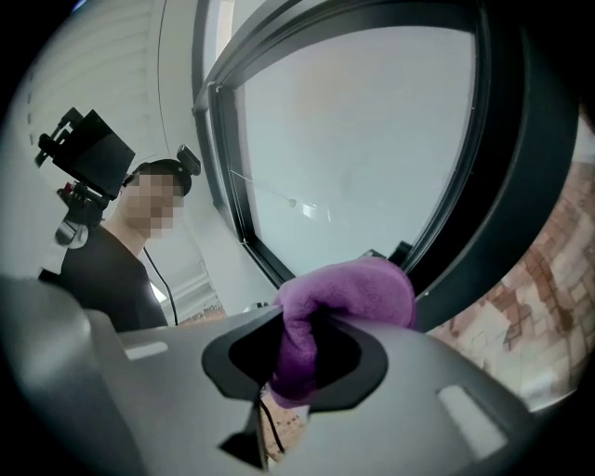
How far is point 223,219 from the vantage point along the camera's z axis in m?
1.210

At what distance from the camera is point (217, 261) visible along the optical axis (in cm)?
86.9

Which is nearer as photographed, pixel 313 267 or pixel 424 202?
pixel 424 202

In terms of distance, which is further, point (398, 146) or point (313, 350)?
point (398, 146)

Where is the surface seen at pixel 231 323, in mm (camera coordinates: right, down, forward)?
(-38, 50, 68)

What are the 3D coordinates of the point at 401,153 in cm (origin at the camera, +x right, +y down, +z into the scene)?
(16.9, -13.6, 18.1)

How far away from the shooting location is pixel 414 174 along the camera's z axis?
7.08 inches

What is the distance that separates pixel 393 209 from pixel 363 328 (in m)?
0.243

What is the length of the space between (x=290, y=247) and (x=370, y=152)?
18.24 inches

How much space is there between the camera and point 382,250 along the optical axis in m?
0.284

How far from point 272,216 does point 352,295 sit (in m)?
0.548

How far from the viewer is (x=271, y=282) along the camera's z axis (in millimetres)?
712

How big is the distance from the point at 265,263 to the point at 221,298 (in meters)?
0.317

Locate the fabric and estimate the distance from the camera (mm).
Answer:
(353, 289), 91 mm

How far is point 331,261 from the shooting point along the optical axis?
0.432 metres

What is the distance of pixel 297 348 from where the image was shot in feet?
0.274

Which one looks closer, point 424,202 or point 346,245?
point 424,202

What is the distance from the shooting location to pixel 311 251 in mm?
492
